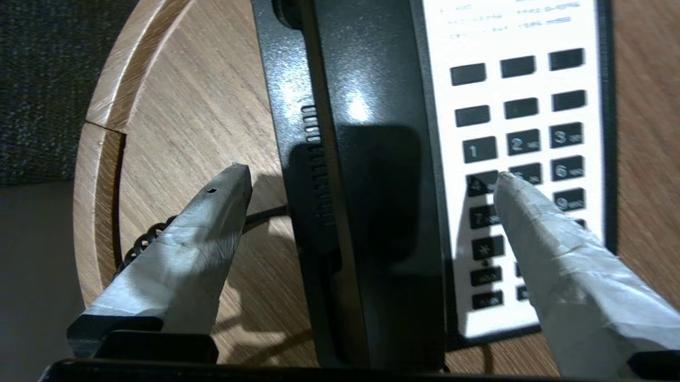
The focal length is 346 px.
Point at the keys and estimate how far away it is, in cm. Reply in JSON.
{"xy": [522, 143], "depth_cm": 14.6}
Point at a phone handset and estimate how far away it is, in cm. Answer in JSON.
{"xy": [372, 212], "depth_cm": 11.7}
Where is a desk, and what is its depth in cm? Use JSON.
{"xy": [175, 117], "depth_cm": 18.6}
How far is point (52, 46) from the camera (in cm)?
32.3
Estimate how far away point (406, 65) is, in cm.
11.7
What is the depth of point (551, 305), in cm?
9.7
